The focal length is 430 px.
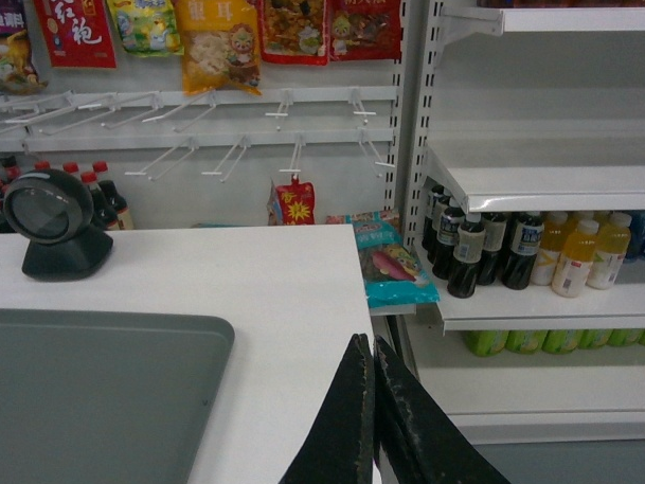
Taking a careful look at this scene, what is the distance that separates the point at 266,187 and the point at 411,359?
1.977 feet

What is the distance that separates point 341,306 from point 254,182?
66.6cm

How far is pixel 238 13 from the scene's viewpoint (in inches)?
33.11

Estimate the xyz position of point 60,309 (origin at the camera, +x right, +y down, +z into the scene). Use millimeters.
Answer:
(-299, 78, 482)

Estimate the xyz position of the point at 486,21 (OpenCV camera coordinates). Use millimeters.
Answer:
(256, -344, 663)

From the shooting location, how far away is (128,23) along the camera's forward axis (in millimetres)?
852

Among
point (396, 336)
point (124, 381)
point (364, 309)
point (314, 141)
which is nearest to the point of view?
point (124, 381)

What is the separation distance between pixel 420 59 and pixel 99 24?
2.225ft

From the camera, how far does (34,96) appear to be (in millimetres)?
934

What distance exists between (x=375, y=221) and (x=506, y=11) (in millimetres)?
565

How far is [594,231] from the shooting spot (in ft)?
2.94

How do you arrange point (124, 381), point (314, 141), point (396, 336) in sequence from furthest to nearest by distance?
point (396, 336), point (314, 141), point (124, 381)

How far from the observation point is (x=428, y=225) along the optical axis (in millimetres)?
1092

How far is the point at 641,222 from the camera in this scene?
3.384 ft

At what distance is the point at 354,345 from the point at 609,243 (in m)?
1.04

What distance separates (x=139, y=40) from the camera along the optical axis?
0.87 metres

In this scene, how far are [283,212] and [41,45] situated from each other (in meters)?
0.61

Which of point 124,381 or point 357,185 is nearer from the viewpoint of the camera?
point 124,381

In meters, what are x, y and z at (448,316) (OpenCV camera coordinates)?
(0.275, 0.162, 0.921)

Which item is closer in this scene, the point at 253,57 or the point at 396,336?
the point at 253,57

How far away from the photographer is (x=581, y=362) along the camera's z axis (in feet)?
3.65

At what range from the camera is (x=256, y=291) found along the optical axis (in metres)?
0.51
